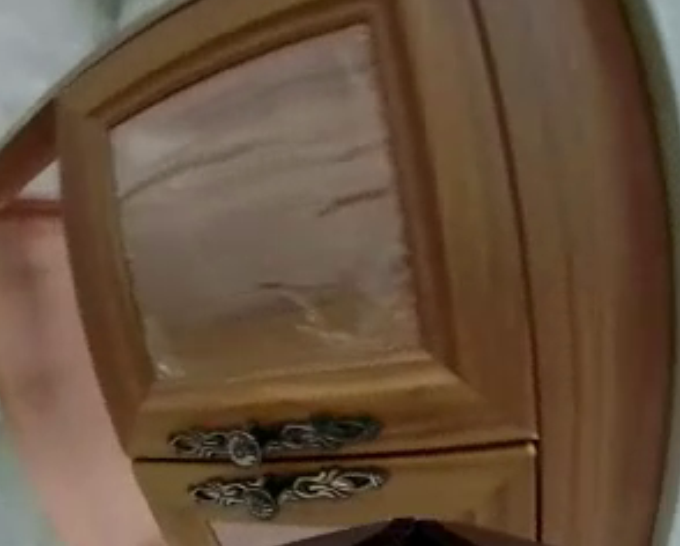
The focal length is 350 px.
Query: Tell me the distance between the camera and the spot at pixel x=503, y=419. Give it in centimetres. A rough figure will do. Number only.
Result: 14
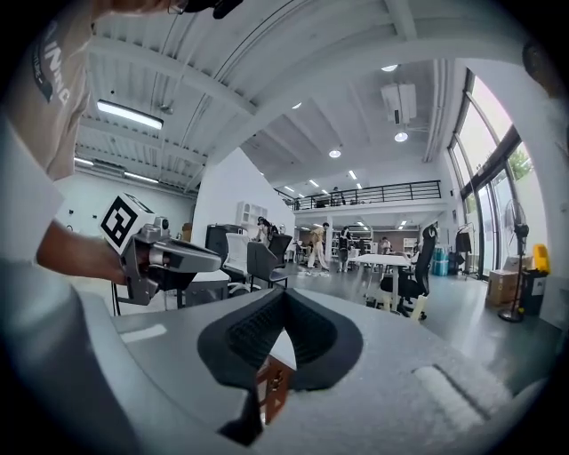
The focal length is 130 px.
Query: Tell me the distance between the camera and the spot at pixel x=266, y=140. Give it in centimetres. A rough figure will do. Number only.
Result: 600
